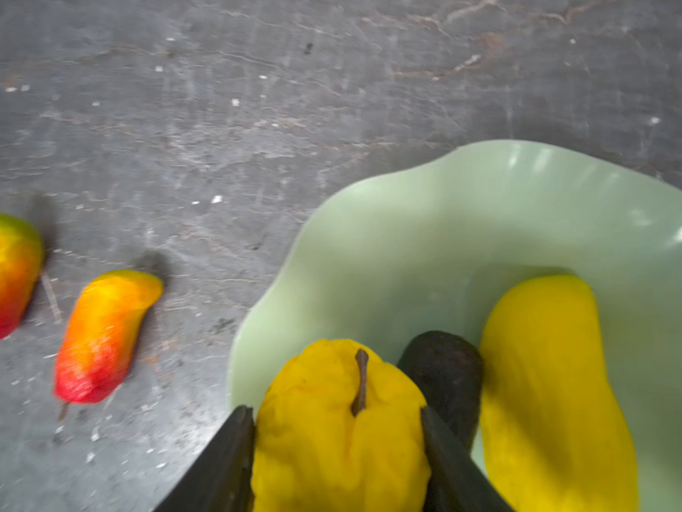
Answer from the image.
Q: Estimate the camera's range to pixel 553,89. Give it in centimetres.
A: Maybe 18.3 centimetres.
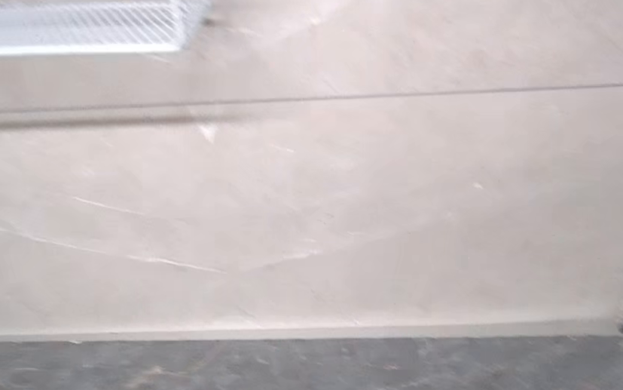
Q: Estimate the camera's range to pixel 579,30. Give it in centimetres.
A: Maybe 41.6 centimetres.
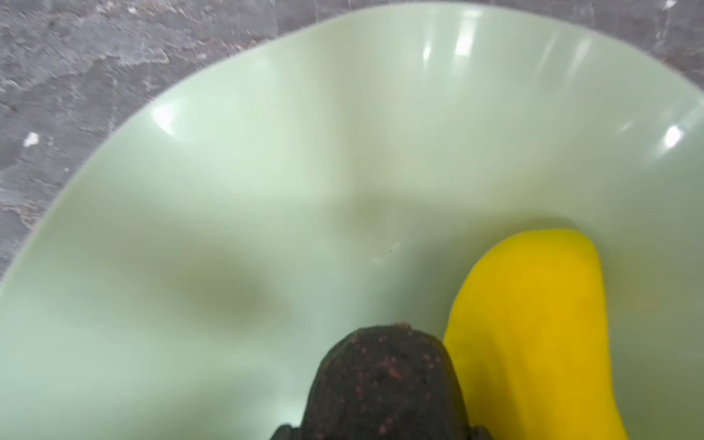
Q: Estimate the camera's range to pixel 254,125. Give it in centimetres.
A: Maybe 14.3 centimetres.
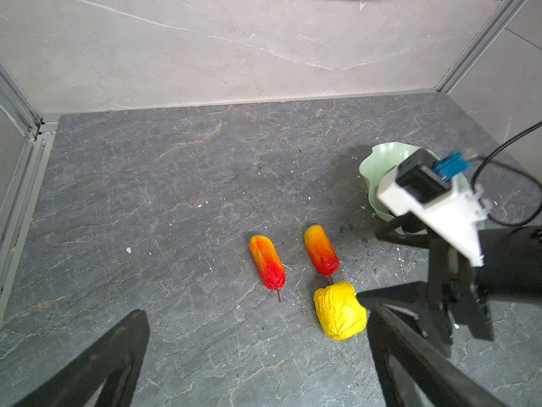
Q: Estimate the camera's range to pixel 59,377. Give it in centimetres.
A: Maybe 5.9 centimetres.
